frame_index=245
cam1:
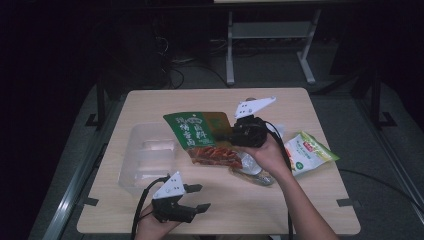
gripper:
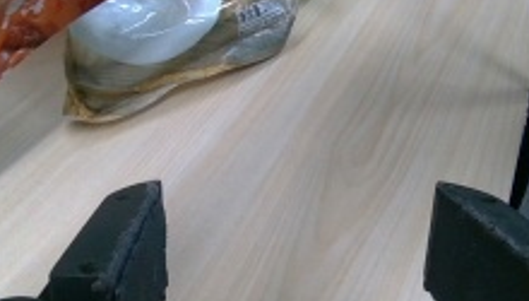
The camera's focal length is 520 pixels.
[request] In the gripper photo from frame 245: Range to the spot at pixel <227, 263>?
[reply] 0.205m
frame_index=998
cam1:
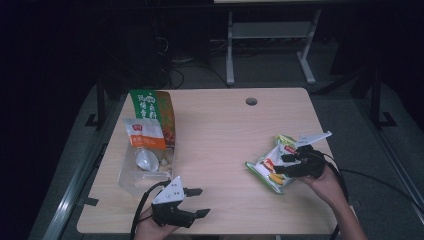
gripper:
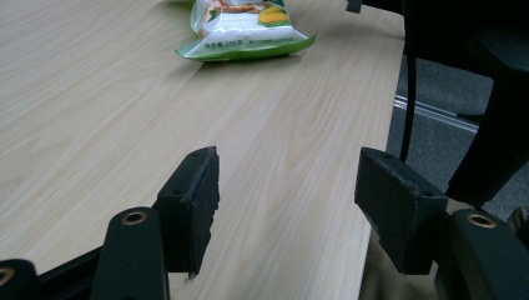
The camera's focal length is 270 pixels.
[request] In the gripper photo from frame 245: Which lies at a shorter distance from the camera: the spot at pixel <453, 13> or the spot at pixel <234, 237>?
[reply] The spot at pixel <234, 237>
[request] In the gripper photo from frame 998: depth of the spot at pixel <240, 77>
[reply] 0.285m
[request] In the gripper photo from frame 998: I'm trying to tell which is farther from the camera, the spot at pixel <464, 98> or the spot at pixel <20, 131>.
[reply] The spot at pixel <464, 98>
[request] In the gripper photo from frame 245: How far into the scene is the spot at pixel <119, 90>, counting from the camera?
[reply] 0.250m
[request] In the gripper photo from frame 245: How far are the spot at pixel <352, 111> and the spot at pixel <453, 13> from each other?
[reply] 0.135m
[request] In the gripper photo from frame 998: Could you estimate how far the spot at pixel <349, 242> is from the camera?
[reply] 0.181m
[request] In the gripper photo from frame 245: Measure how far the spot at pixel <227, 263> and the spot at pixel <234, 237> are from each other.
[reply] 0.013m
